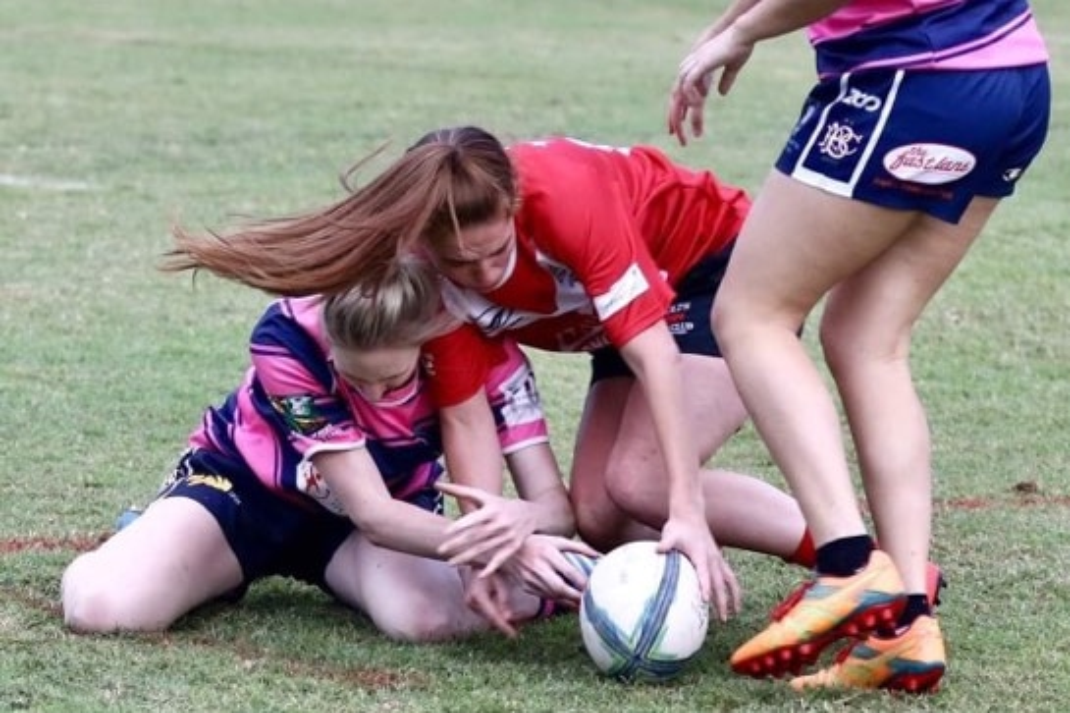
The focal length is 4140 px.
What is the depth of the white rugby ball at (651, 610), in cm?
818.0
